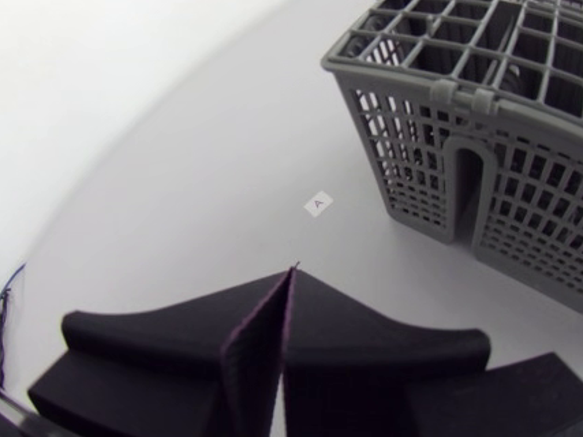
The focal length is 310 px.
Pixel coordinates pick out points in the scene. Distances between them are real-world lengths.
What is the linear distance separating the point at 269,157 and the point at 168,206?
4.67 inches

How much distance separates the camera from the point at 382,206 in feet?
0.660

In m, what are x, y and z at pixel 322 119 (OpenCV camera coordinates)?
(0.028, -0.089, 0.268)

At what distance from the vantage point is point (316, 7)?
16.49 inches

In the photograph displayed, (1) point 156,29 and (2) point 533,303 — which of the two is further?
(1) point 156,29

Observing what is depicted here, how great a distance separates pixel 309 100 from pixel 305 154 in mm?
74

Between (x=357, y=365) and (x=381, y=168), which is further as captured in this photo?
(x=381, y=168)

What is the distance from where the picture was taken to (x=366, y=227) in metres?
0.199

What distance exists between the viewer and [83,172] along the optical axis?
0.454 m

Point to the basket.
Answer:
(542, 165)

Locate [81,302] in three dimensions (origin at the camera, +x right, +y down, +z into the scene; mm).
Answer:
(-247, 103, 294)

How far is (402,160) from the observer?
5.35 inches

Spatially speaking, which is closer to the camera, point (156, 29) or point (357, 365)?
point (357, 365)

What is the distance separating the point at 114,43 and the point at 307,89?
0.329 meters

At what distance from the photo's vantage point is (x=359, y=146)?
23.5 centimetres

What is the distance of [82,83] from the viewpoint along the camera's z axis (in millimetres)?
371

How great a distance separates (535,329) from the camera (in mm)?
121

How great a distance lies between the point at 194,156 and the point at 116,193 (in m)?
0.139
